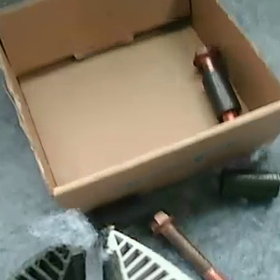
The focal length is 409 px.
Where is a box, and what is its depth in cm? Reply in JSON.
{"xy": [172, 155], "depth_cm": 23.3}
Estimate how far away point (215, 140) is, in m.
0.239
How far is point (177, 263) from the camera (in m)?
0.254
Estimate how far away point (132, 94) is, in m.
0.310
